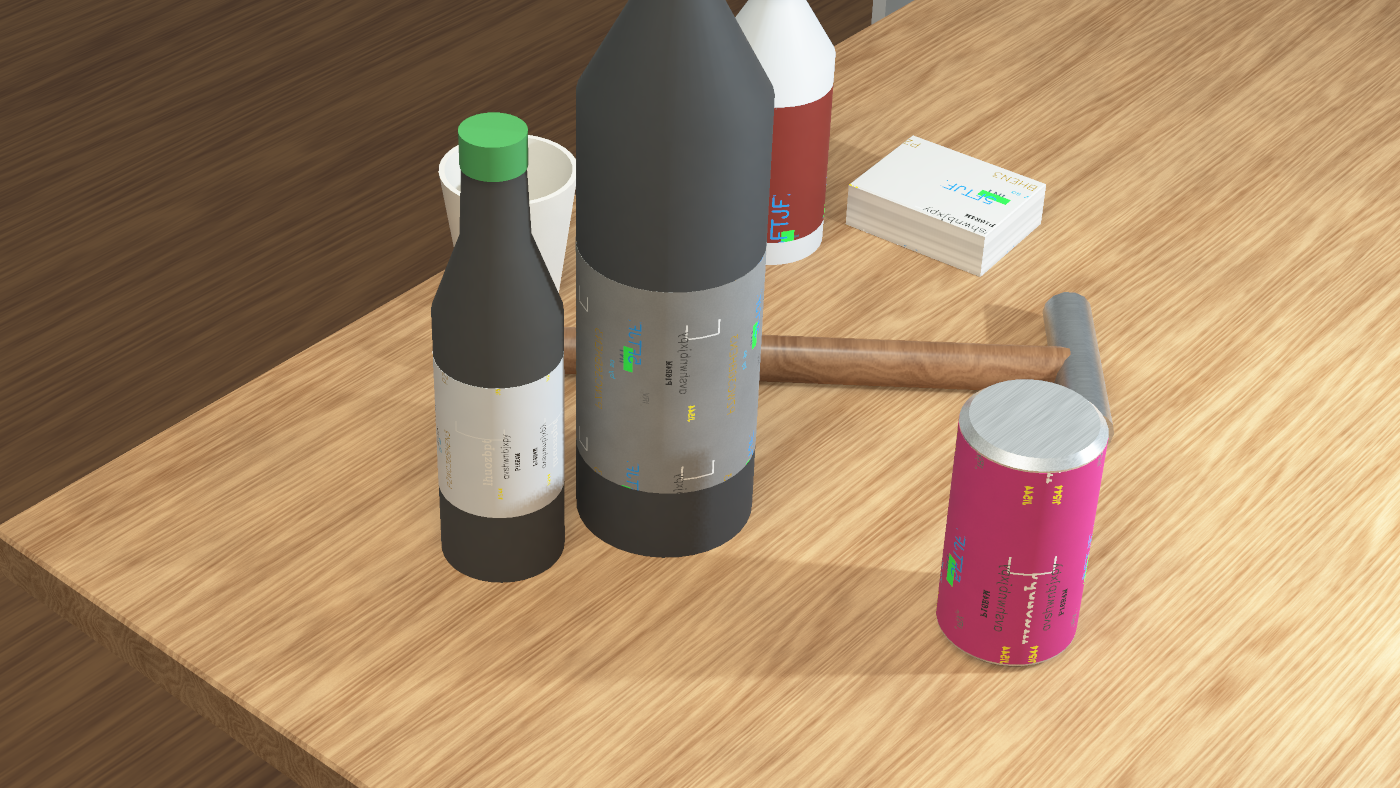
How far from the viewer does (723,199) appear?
3.415 feet

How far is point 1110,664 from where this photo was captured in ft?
3.620

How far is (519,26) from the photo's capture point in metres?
2.953

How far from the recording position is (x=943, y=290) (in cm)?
135.0

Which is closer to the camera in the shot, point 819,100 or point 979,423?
point 979,423

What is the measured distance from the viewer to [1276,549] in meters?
1.174

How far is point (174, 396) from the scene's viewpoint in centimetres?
231.8

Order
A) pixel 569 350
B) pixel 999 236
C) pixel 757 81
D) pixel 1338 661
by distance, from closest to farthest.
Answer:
pixel 757 81, pixel 1338 661, pixel 569 350, pixel 999 236

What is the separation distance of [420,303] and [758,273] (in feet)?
0.977

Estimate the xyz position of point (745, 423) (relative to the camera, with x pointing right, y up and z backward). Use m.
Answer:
(0.022, -0.014, -1.133)

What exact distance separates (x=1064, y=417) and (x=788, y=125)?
1.064 feet

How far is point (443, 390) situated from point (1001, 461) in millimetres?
255

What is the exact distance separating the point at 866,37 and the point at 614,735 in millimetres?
679

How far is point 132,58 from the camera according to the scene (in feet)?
9.378

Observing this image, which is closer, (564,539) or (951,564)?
(951,564)

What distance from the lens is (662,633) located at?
111.1 centimetres

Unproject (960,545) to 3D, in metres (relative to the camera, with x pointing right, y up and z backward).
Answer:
(0.117, -0.068, -1.073)
